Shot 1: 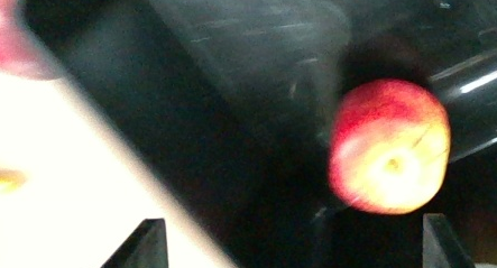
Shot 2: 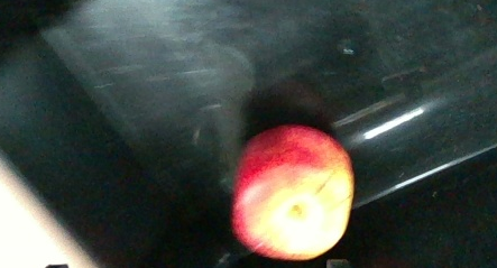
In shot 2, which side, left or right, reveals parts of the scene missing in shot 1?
right
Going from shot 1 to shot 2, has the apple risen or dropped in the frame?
dropped
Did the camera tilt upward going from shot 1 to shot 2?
yes
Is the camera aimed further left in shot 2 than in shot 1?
no
